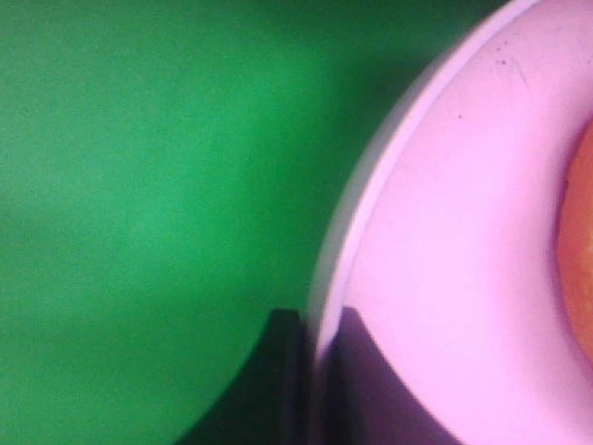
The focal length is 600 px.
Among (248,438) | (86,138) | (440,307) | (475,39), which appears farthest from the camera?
(86,138)

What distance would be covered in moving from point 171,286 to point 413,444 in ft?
0.44

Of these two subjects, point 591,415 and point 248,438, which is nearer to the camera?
point 248,438

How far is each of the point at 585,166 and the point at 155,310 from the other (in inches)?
5.25

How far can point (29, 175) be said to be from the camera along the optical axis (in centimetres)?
17.0

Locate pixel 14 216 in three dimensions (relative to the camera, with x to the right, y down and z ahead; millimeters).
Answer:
(-78, -2, 169)

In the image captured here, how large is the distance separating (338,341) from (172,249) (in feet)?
0.34

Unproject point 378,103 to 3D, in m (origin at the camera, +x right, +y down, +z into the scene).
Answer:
(0.032, -0.046, 0.226)

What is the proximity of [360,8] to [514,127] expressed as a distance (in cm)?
9.1

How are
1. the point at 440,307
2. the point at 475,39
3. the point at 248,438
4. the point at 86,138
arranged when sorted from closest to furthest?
the point at 248,438
the point at 475,39
the point at 440,307
the point at 86,138

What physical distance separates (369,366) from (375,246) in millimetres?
45

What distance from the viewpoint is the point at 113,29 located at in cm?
17.6

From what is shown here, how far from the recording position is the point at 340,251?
0.350 ft

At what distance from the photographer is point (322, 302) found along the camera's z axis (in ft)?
0.35

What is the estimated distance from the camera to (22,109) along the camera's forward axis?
16.7 centimetres

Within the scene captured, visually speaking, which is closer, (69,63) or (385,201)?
(385,201)

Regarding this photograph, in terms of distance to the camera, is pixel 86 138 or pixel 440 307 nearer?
pixel 440 307

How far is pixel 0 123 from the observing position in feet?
0.54

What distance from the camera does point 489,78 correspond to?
14.1cm

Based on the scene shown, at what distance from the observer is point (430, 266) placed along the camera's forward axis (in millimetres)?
146

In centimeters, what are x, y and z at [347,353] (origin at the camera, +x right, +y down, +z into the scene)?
(0.8, 2.1, 9.8)

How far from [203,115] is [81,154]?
0.130 ft

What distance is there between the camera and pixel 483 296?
15.5 centimetres
